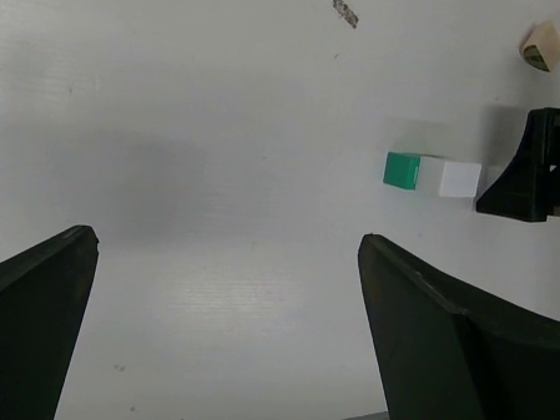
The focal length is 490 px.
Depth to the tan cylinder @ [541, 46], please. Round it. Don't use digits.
forty-nine centimetres
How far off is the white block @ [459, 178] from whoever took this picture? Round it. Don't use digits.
forty-two centimetres
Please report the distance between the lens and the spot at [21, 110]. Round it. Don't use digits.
thirty centimetres
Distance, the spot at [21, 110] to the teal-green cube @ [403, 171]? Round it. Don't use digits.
thirty-one centimetres
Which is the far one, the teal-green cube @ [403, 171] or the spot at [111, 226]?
the teal-green cube @ [403, 171]
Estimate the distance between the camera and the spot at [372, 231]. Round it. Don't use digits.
forty-seven centimetres
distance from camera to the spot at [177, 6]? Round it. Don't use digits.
thirty-three centimetres
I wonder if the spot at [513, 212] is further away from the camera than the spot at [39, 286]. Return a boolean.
true
